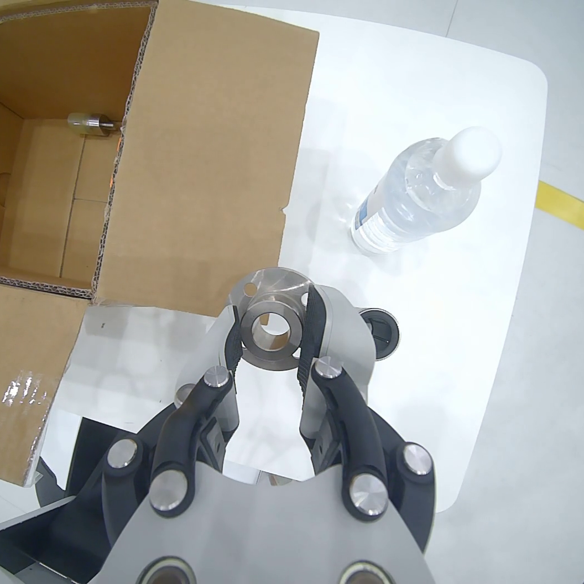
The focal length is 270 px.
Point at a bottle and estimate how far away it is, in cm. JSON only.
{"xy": [429, 189], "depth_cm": 17.2}
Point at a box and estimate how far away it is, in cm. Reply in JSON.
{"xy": [41, 219], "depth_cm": 36.1}
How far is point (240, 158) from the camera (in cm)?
18.7
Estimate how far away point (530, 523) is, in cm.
82.2
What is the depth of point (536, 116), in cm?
31.1
